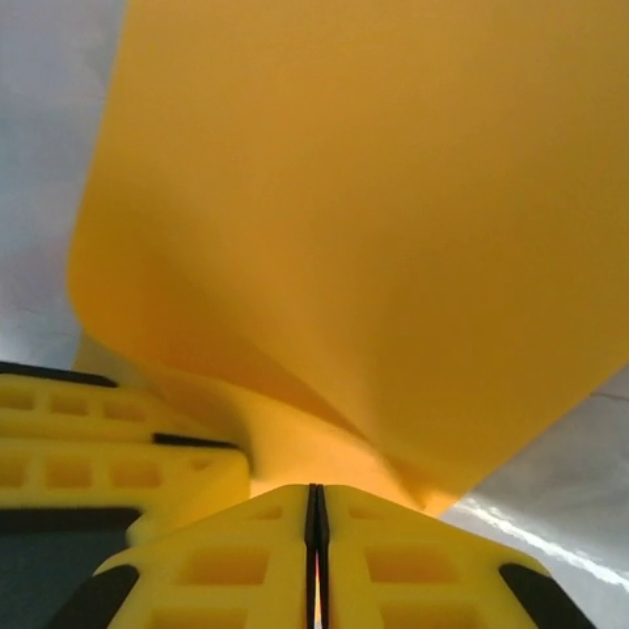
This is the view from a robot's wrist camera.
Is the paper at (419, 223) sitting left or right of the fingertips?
right

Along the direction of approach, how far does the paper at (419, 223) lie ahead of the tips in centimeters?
around 0.7 cm

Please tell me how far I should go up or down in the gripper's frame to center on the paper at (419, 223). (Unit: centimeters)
up 5.1 cm

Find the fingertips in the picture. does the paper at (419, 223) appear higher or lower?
higher

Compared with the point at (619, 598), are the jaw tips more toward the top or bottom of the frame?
top

